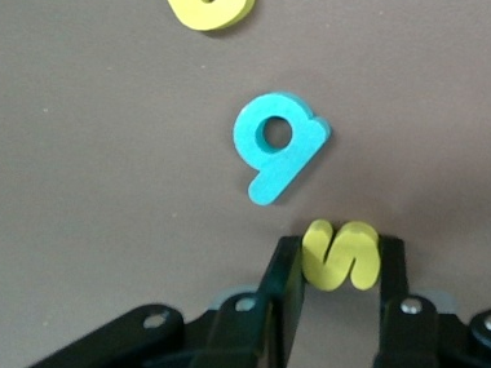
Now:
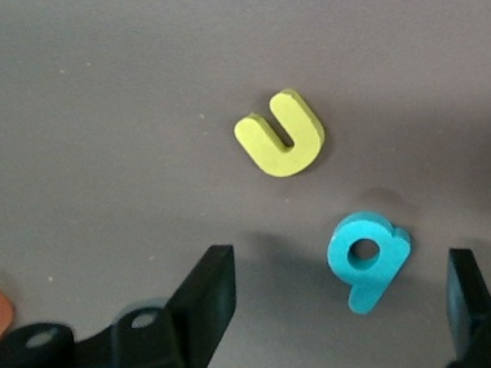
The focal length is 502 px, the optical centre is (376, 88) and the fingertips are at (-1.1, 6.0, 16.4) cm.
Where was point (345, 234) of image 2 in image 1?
[257, 108]
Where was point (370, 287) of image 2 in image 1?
[274, 174]
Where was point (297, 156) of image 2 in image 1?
[218, 10]
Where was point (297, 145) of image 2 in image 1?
out of view
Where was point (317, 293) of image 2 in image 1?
[216, 173]
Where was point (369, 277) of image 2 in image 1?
[275, 162]
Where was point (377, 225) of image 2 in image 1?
[295, 104]
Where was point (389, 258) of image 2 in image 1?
[301, 144]
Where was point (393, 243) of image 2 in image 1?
[308, 127]
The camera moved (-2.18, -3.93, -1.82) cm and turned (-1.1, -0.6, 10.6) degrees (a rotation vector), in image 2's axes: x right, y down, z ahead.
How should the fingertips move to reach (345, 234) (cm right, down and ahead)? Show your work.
Same point in image 1: (257, 108)
Lens distortion: small
Corrected for the turn = (257, 108) rotated by (1.1, 0.6, -10.6) degrees = (267, 119)
Shift in y = 119 - 234 = -115 px
Pixels from centre = 119 - 88 = 31 px
Depth = (focal length × move down - pixels from centre × move ahead) / shift = (502 × (-3.93) - 31 × (-1.82)) / (-115) = (-1972.86 - (-56.42)) / (-115) = -1916.44 / (-115) = 16.7 cm
Right of the camera = (x - centre x) × depth / focal length = (345 - 376) × 16.7 / 502 = -1.0 cm
Down from the camera = (y - centre y) × depth / focal length = (234 - 88) × 16.7 / 502 = 4.9 cm
Offset = (right, down, depth) - fingertips = (-1.0, 4.9, 16.7) - (-1.1, 6.0, 16.4) = (0.1, -1.1, 0.3) cm
Would the fingertips close on that exact spot? maybe
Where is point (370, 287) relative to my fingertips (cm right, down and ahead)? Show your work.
Same point in image 1: (274, 174)
Lens distortion: small
Corrected for the turn = (274, 174) rotated by (1.1, 0.6, -10.6) degrees = (296, 181)
Shift in y = 181 - 287 = -106 px
Pixels from centre = 181 - 88 = 93 px
Depth = (focal length × move down - pixels from centre × move ahead) / shift = (502 × (-3.93) - 93 × (-1.82)) / (-106) = (-1972.86 - (-169.26)) / (-106) = -1803.6 / (-106) = 17.0 cm
Right of the camera = (x - centre x) × depth / focal length = (370 - 376) × 17.0 / 502 = -0.2 cm
Down from the camera = (y - centre y) × depth / focal length = (287 - 88) × 17.0 / 502 = 6.7 cm
Offset = (right, down, depth) - fingertips = (-0.2, 6.7, 17.0) - (-1.1, 6.0, 16.4) = (0.9, 0.7, 0.6) cm
Would the fingertips close on that exact spot? maybe
